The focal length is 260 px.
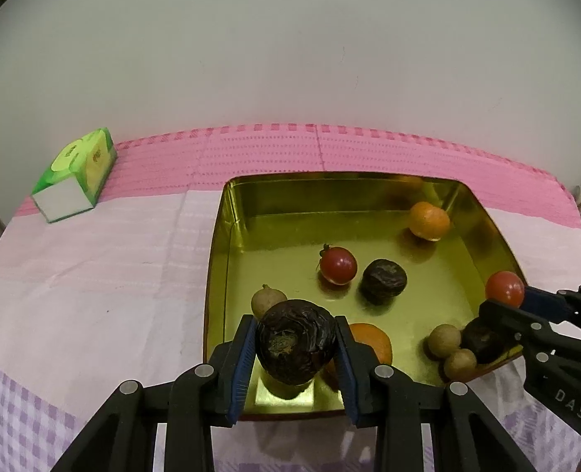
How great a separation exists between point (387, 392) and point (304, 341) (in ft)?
0.140

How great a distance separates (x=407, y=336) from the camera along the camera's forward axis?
0.165 m

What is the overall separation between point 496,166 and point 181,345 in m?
0.531

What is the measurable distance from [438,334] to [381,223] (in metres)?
0.124

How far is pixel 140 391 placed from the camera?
0.060 m

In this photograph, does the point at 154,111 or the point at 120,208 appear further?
the point at 154,111

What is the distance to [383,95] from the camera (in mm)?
330

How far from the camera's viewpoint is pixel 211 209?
25.0cm

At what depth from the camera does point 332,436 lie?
0.396 feet

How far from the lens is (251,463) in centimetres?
10.8

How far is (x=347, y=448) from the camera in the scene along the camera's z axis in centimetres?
11.5

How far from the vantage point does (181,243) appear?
22.1cm

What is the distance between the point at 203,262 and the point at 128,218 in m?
0.124

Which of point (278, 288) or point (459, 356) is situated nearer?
point (459, 356)

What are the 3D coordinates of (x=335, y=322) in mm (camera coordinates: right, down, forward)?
(20, 39, 109)

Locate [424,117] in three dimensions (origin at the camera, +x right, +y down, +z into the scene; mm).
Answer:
(218, -201, 346)

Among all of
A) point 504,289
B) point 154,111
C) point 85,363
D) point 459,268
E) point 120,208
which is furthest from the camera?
point 154,111

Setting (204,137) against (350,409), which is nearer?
(350,409)

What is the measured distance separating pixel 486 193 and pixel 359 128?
0.724ft

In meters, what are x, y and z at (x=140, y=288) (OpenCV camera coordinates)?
(-0.131, 0.043, 0.190)

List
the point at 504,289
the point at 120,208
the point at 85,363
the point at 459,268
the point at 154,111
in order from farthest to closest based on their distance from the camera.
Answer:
the point at 154,111
the point at 120,208
the point at 459,268
the point at 85,363
the point at 504,289

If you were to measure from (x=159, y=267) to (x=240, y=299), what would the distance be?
0.083 meters

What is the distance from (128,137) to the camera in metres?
0.365
